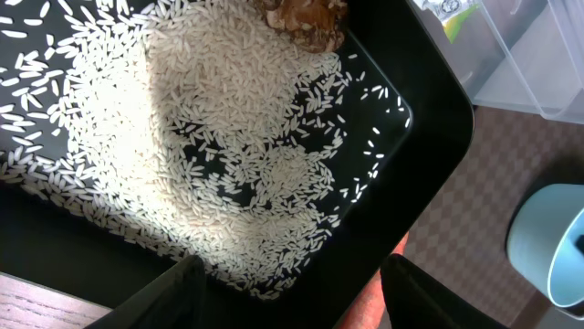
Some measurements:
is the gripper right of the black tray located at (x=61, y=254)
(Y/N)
Y
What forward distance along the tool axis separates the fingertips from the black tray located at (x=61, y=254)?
2.3cm
